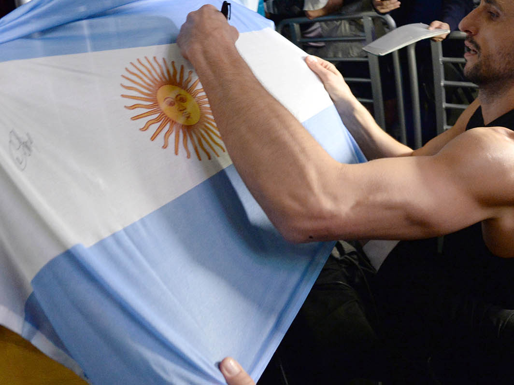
What's the distance between the argentine flag @ column 120, row 187 and the bald man in black jersey @ column 431, row 179?
[A] 1.02 m [B] 1.61 m [C] 0.41 m [D] 0.64 m

D

Between the bald man in black jersey @ column 431, row 179 and the argentine flag @ column 120, row 187, which is at greater depth?
[A] the bald man in black jersey [B] the argentine flag

A

